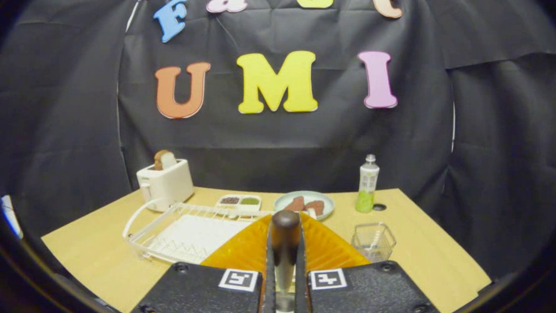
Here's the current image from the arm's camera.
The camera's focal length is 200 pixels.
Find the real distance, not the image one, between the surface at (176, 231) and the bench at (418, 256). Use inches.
24.0 in
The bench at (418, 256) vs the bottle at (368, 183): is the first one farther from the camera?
nope
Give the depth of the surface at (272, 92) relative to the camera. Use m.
0.802 m
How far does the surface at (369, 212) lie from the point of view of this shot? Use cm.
57.4 cm
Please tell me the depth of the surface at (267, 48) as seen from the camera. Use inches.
29.8 in
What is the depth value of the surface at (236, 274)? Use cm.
5.9 cm
